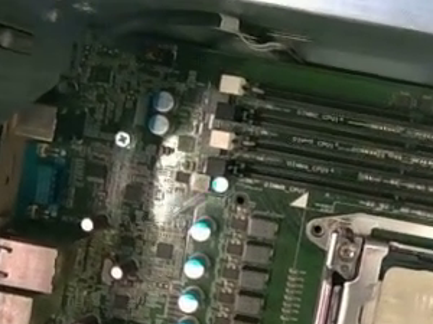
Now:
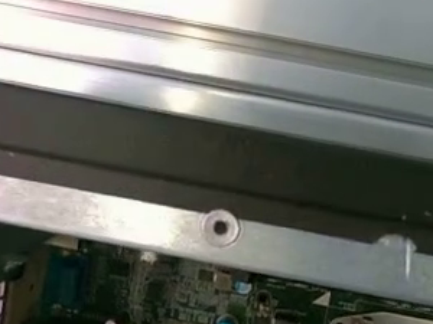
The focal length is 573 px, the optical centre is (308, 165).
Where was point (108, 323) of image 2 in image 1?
[85, 221]
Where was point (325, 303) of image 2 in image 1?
[303, 204]
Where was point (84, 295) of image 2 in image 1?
[62, 199]
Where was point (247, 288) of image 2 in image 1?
[224, 186]
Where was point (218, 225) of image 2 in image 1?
out of view
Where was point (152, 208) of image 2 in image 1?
out of view
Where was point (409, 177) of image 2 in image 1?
out of view
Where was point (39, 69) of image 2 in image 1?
out of view
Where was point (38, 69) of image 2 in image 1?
out of view
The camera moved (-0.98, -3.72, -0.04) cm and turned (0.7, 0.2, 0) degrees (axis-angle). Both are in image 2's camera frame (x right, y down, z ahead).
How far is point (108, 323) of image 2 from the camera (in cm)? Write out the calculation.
In image 1: (85, 221)
Lens distortion: small
Without the rotation = (85, 221) rotated by (-0.7, -0.2, 0) degrees = (82, 228)
Disparity in y = 228 - 323 = -95 px
Pixels from centre = 228 - 165 = 63 px
Depth = (focal length * move down - pixels from centre * move ahead) / disparity = (573 * (-3.72) - 63 * (-0.04)) / (-95) = (-2131.56 - (-2.52)) / (-95) = -2129.04 / (-95) = 22.4 cm
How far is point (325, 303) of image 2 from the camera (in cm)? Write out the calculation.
In image 1: (303, 204)
Lens distortion: small
Without the rotation = (303, 204) rotated by (-0.7, -0.2, 0) degrees = (301, 211)
Disparity in y = 211 - 303 = -92 px
Pixels from centre = 211 - 165 = 46 px
Depth = (focal length * move down - pixels from centre * move ahead) / disparity = (573 * (-3.72) - 46 * (-0.04)) / (-92) = (-2131.56 - (-1.84)) / (-92) = -2129.72 / (-92) = 23.1 cm
